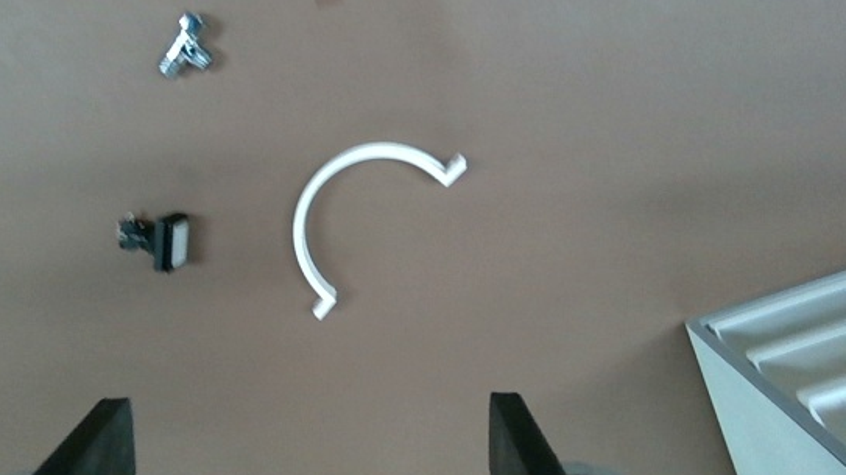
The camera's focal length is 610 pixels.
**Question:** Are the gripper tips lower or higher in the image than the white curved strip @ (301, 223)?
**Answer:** lower

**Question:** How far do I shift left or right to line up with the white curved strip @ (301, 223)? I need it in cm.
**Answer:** 3.7 centimetres left

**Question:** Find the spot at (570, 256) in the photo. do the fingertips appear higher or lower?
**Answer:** lower

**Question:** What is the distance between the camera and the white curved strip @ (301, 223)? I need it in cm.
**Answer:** around 55.2 centimetres

